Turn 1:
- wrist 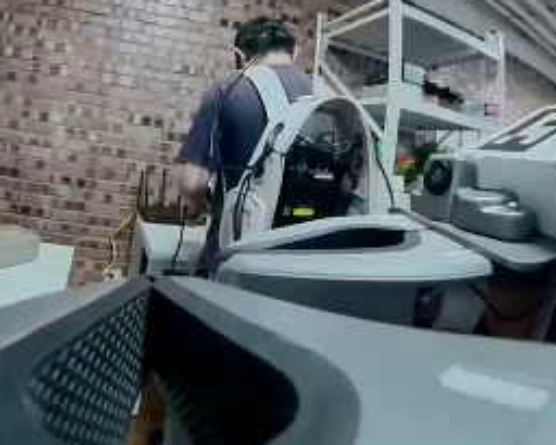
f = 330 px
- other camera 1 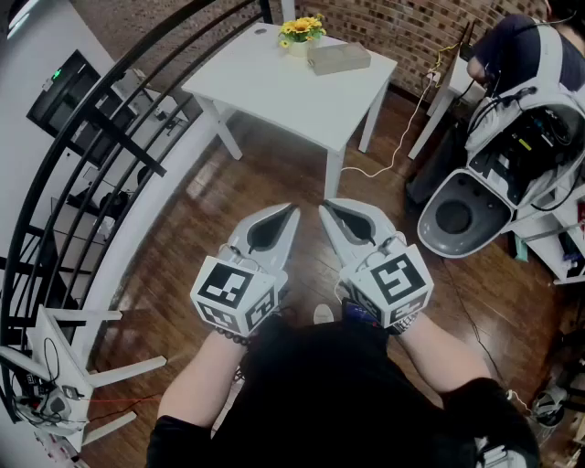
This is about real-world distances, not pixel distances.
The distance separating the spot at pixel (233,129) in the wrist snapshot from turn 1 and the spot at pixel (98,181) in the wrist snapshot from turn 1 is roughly 0.96 m.
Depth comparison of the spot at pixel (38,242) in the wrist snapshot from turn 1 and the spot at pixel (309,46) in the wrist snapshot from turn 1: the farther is the spot at pixel (309,46) in the wrist snapshot from turn 1.
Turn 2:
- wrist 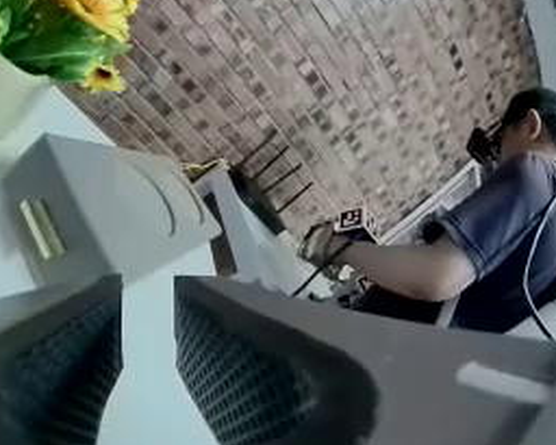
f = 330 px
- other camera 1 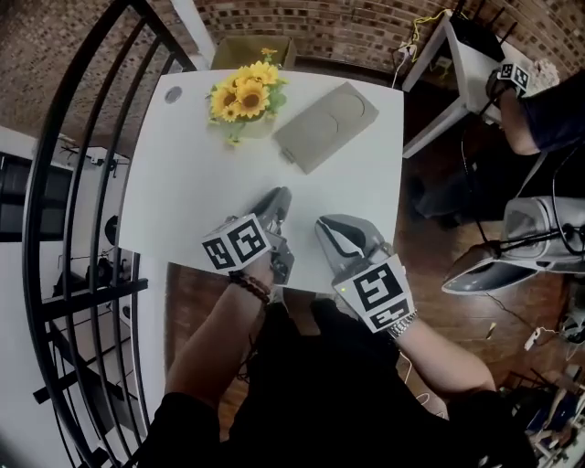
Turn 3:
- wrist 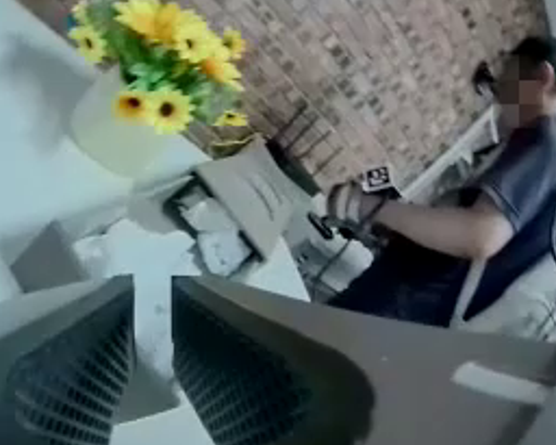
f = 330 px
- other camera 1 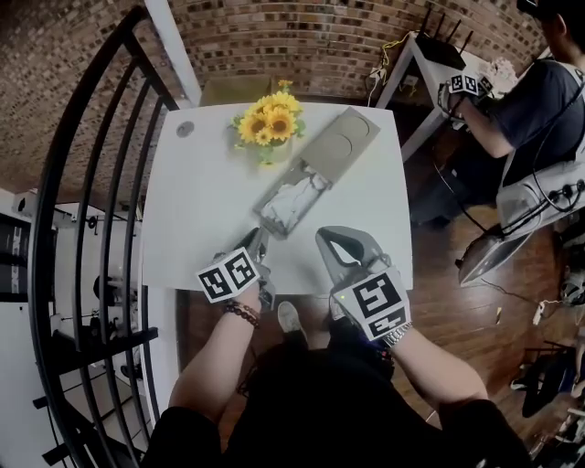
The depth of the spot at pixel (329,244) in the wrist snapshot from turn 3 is 1.02 m.
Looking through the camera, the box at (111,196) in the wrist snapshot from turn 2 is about 0.22 m away.
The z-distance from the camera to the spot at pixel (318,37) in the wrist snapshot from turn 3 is 1.15 m.
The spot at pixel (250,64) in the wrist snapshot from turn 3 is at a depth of 1.13 m.
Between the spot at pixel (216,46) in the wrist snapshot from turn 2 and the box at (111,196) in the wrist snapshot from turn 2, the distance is 0.93 m.
